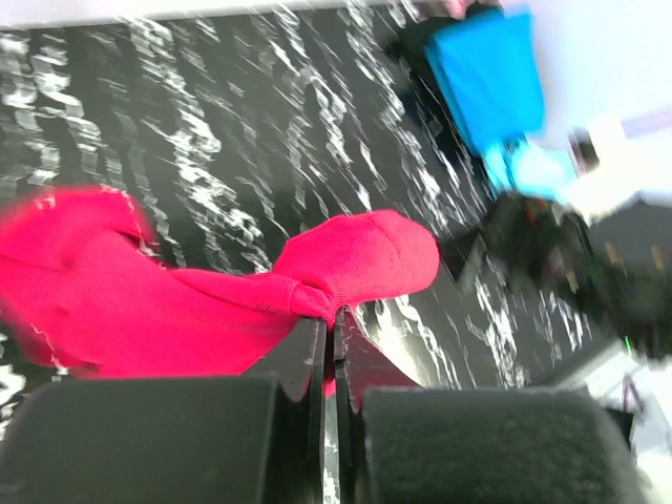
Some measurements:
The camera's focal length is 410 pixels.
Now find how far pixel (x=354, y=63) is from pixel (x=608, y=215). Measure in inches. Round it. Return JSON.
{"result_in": 20}

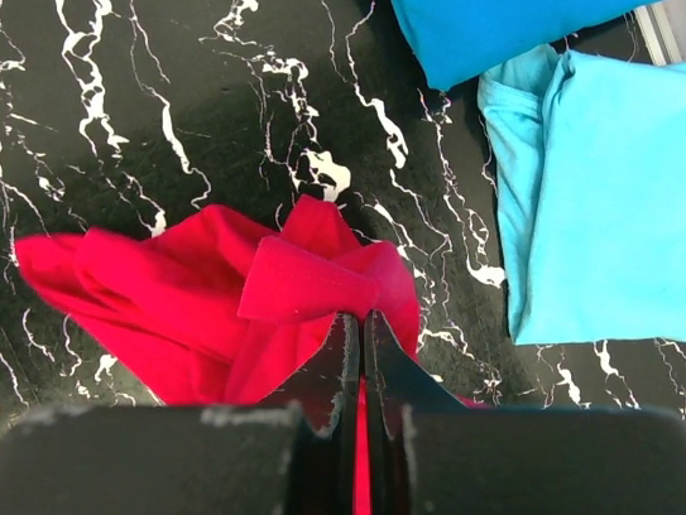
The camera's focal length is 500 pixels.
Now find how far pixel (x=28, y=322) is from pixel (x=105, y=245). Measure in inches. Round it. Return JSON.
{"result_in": 3}

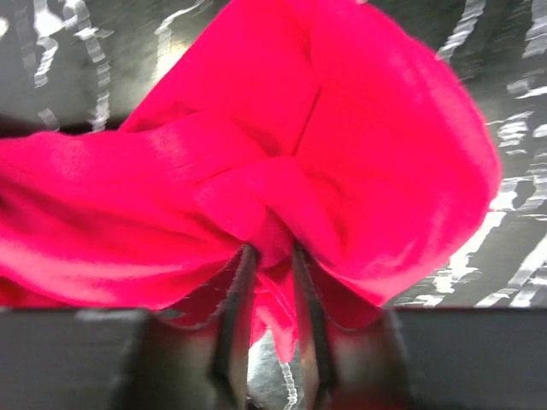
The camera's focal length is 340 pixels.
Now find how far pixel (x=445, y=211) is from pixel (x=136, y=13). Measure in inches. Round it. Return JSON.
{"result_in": 6}

